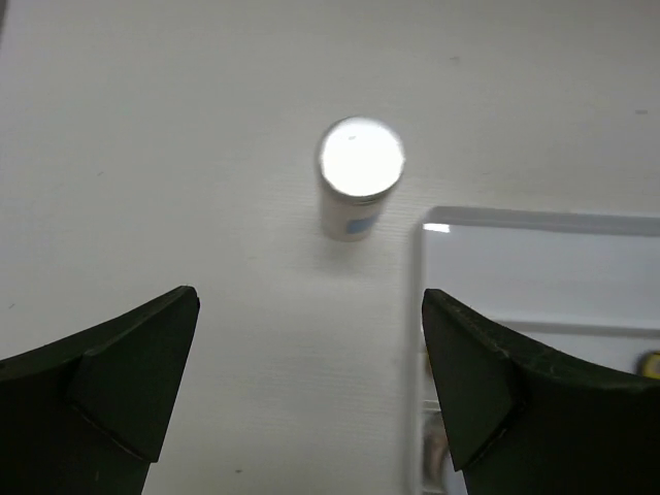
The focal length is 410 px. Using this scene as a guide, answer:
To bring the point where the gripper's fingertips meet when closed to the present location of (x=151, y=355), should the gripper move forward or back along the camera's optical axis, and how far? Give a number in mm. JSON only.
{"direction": "back", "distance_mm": 37}

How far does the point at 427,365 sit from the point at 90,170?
0.391 m

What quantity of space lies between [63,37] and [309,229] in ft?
1.149

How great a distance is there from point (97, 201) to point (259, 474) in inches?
12.27

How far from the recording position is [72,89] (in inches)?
17.02

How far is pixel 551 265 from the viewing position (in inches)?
15.41

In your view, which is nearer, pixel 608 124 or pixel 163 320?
pixel 163 320

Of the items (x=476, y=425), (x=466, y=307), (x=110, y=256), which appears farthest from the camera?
(x=110, y=256)

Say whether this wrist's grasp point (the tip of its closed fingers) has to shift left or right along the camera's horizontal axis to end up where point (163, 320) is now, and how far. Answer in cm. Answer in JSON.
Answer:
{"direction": "left", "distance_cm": 4.2}

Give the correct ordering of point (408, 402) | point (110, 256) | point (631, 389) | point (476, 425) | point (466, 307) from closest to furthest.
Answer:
point (631, 389)
point (476, 425)
point (466, 307)
point (408, 402)
point (110, 256)

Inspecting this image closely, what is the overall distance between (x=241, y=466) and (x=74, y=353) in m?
0.337

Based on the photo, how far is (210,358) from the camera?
15.19 inches

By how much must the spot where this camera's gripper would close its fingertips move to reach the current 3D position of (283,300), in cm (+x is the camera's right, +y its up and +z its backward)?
(-3.3, -3.1, -24.4)

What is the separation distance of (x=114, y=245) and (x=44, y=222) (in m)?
0.079

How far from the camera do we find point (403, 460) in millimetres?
369

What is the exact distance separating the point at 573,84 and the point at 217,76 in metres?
0.382

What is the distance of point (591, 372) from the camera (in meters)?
0.072

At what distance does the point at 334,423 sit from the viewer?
14.78 inches

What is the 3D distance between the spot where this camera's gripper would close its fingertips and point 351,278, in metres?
0.250

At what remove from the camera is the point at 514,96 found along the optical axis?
42.6cm

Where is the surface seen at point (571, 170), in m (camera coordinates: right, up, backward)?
(0.256, 0.083, -0.412)

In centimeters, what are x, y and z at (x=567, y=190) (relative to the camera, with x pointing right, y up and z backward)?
(25.0, 6.2, -40.8)

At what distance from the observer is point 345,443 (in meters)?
0.372

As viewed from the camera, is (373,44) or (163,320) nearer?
(163,320)

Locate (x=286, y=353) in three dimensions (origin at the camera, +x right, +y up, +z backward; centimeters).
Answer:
(-3.4, -9.7, -38.6)

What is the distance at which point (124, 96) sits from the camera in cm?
43.0

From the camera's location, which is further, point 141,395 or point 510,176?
point 510,176
